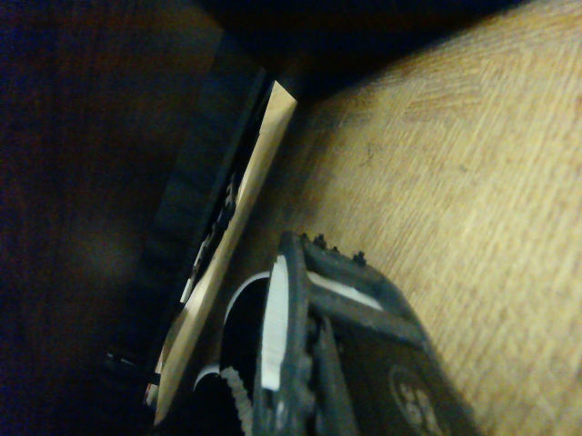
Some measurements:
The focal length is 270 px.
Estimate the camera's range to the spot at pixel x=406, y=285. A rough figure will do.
7 cm or so.
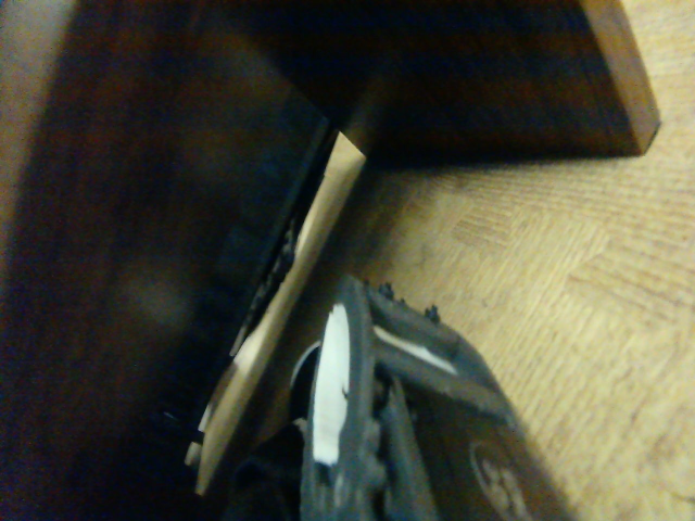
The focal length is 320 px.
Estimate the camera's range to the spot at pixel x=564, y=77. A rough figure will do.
8 cm or so.
